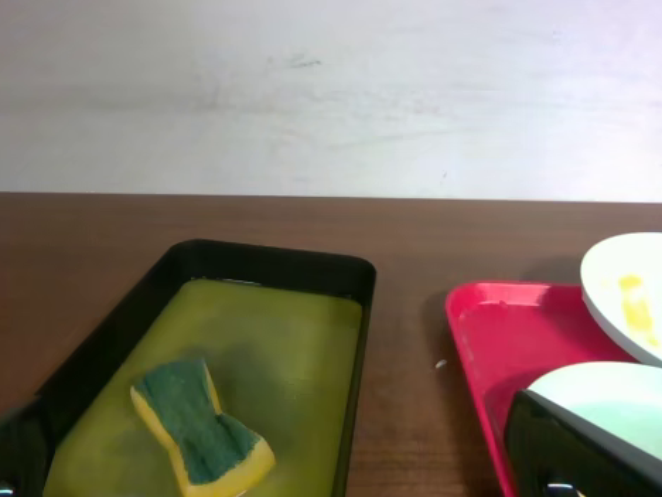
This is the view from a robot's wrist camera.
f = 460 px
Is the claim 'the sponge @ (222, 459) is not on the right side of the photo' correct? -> yes
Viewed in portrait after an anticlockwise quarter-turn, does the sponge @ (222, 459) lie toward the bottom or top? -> bottom
